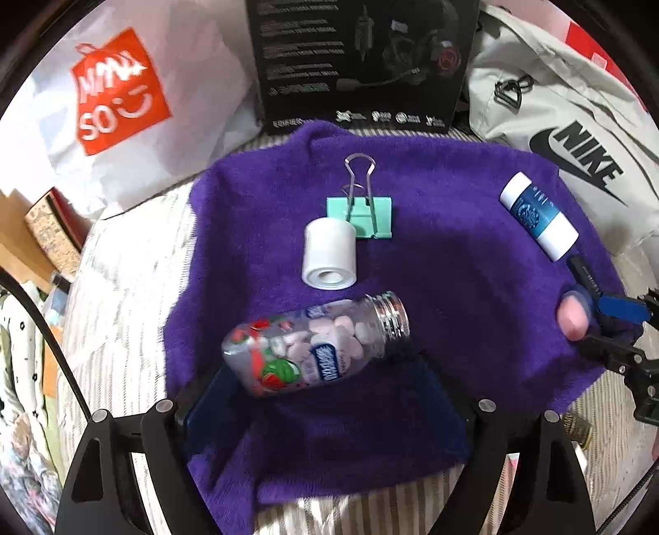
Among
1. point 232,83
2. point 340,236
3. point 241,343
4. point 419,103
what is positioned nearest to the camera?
point 241,343

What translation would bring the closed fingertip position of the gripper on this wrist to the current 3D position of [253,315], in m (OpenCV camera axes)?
(-0.041, -0.018, 0.009)

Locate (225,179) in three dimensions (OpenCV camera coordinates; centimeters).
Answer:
(-7.2, -7.6, 15.9)

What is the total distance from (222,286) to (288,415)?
7.8 cm

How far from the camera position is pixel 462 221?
0.169 metres

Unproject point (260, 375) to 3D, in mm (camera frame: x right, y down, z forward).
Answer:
(-28, 39, 101)

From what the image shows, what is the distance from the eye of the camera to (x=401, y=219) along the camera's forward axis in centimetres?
17.0

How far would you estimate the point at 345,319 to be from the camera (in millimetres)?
106

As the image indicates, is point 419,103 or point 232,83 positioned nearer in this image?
point 232,83

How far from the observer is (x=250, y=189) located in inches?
6.53

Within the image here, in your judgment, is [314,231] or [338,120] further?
[338,120]

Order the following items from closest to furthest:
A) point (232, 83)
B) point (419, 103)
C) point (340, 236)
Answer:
point (340, 236) → point (232, 83) → point (419, 103)

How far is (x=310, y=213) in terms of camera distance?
0.560ft

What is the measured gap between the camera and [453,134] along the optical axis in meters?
0.242

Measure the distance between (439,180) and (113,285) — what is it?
0.972 ft

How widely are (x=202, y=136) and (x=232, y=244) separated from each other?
0.116 metres

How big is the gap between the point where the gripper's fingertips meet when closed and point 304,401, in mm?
29

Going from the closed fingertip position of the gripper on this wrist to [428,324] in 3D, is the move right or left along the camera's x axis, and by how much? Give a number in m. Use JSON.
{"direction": "right", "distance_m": 0.060}

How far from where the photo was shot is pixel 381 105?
0.207m

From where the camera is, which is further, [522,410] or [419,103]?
[419,103]

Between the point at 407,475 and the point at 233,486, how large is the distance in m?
0.073

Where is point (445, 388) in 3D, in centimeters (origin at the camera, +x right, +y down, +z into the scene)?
(4.2, 3.6, 7.7)

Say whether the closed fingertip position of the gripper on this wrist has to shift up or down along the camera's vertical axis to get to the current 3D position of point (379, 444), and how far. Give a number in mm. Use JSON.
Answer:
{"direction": "down", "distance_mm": 46}

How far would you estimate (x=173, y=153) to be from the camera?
0.534ft

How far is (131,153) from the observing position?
13.6 cm

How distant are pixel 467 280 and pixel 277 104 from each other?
0.228m

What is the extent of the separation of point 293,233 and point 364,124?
164 mm
